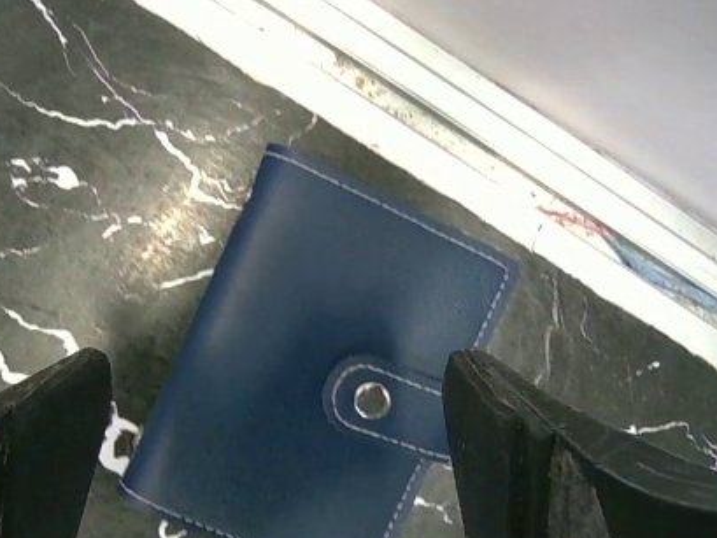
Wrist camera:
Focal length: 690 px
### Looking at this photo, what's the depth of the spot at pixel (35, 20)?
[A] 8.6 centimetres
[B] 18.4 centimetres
B

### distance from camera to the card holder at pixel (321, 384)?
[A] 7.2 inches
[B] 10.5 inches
A

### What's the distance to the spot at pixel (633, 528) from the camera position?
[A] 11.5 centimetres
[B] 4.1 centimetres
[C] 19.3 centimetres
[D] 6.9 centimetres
D

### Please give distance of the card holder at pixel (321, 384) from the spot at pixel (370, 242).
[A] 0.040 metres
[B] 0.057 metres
A

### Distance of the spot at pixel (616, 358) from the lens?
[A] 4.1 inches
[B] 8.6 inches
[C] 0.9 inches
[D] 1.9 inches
B

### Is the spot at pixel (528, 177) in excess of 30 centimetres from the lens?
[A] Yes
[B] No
B

